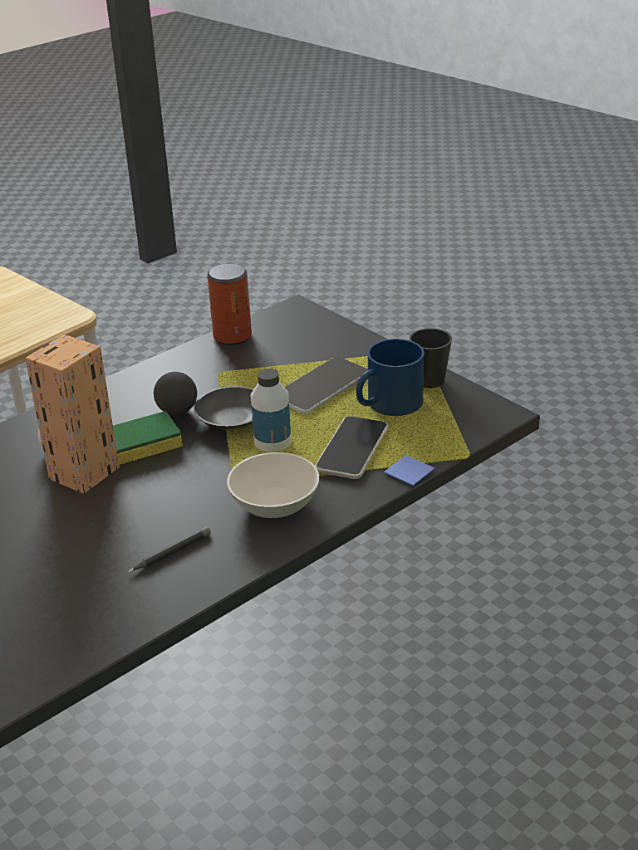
### distance camera the marker at (173,549)
a: 5.1 feet
b: 2.4 feet
a: 5.1 feet

### distance camera the bottle at (271,412)
a: 5.6 feet
b: 10.9 feet
a: 5.6 feet

### distance camera the bowl at (225,407)
a: 6.0 feet
b: 3.8 feet
a: 6.0 feet

### distance camera the phone at (323,384)
a: 19.8 feet
b: 9.1 feet
c: 13.4 feet
d: 6.1 feet
d: 6.1 feet

### distance camera point (339,474)
a: 0.8 feet
b: 1.5 feet
c: 2.9 feet
d: 5.5 feet
d: 5.5 feet

### distance camera point (495,688)
a: 5.4 feet
b: 7.6 feet
b: 7.6 feet

### Please tell me the depth of point (380,329) as seen from the camera.
a: 11.6 feet
b: 3.3 feet
c: 6.2 feet
a: 11.6 feet

